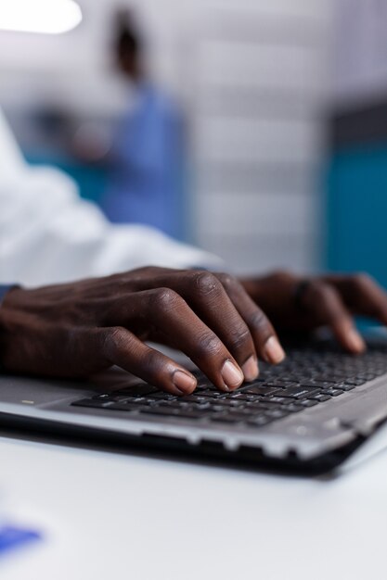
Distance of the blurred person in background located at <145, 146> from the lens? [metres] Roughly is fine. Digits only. 4.3
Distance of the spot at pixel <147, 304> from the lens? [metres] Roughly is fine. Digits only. 1.1
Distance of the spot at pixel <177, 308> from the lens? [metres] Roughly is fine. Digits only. 1.1
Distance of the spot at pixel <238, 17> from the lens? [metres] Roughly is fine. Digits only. 5.1
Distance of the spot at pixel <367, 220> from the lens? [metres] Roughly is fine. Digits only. 4.4
